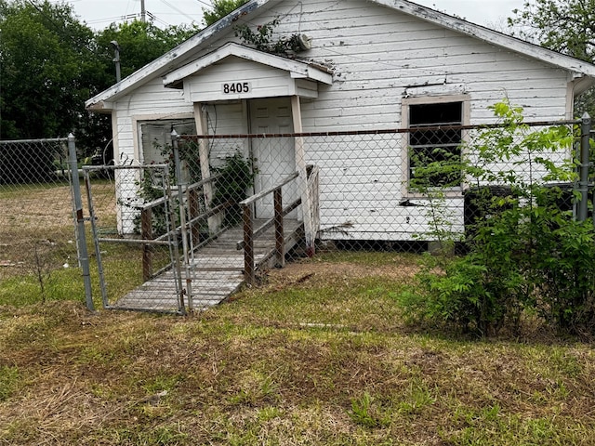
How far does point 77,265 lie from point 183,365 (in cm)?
502

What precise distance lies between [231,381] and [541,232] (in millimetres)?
2488

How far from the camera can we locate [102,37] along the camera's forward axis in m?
31.5

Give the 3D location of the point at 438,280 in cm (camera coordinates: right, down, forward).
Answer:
(109, 44, 409)

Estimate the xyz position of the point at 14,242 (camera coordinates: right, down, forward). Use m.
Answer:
(-5.36, 0.36, 9.99)

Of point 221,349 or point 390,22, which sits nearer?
point 221,349

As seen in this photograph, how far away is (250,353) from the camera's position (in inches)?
156

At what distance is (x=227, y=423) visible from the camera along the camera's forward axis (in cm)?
315

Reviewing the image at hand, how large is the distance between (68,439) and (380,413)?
1843 mm

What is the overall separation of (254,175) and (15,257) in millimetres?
4148

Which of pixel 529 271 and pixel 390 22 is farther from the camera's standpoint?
pixel 390 22

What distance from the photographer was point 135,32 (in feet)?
120

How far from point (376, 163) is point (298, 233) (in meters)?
1.69

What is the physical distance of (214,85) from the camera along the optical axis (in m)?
7.90

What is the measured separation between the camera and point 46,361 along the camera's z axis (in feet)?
13.7

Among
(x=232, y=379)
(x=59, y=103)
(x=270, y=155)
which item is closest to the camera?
(x=232, y=379)

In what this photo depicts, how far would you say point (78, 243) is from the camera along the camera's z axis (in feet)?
17.3

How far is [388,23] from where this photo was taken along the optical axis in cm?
818

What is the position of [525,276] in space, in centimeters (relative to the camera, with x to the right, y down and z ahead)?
(174, 41, 402)

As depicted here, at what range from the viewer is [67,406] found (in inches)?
136

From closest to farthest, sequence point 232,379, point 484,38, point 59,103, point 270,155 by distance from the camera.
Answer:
1. point 232,379
2. point 484,38
3. point 270,155
4. point 59,103

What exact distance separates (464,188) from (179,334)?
17.3ft

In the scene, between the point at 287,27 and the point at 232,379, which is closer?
the point at 232,379
